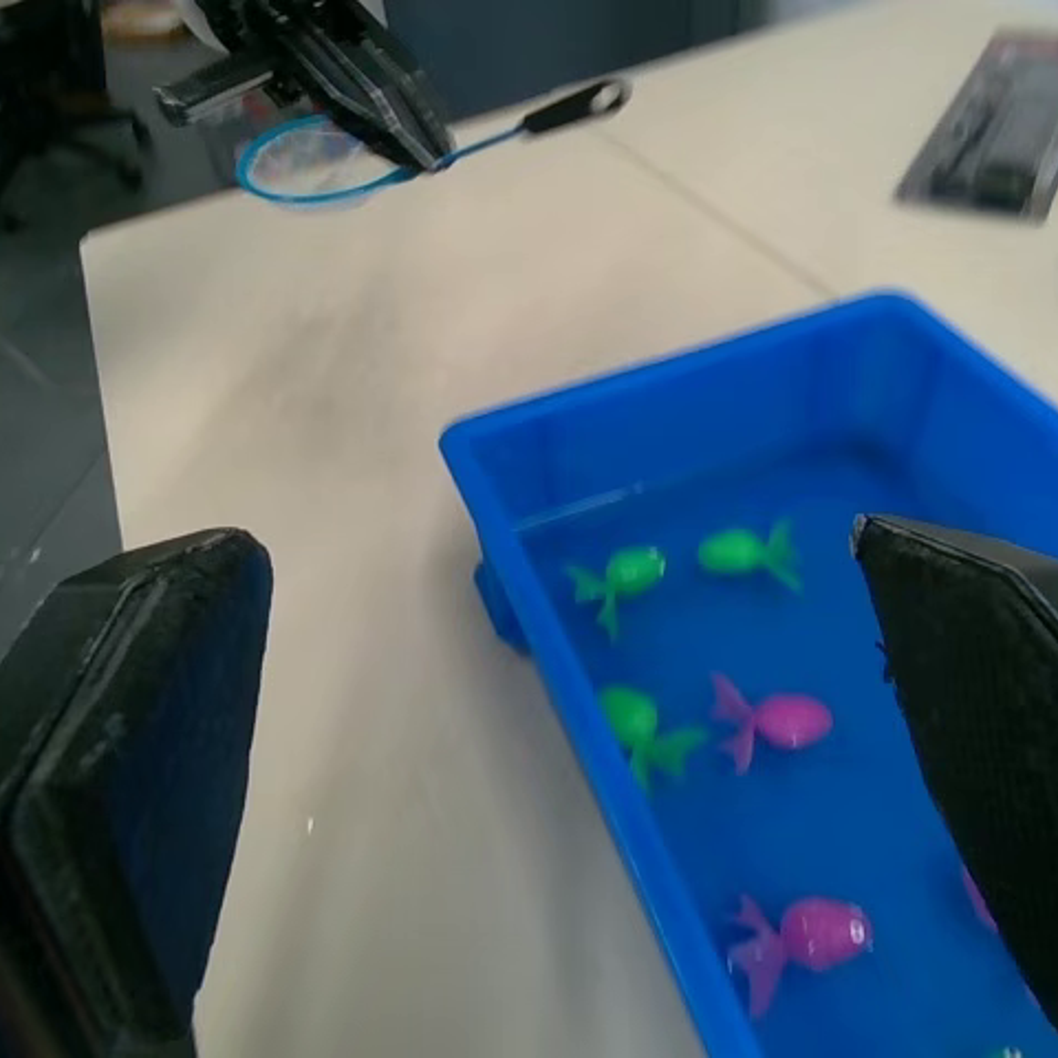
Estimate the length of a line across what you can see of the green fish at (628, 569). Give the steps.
True size: about 3.0 cm
Edges: (594, 600), (653, 548)
Apparent size = sqrt((653 - 594)^2 + (600 - 548)^2) = 79 px
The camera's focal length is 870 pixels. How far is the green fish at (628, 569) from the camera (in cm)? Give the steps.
Distance from the camera = focal length * true size / apparent size = 870 * 3.0 / 79 = 33.0 cm
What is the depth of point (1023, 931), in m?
0.070
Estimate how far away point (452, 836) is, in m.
0.270
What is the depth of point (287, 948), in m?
0.256
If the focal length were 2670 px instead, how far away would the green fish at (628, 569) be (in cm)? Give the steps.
Distance from the camera = focal length * true size / apparent size = 2670 * 3.0 / 79 = 101.4 cm
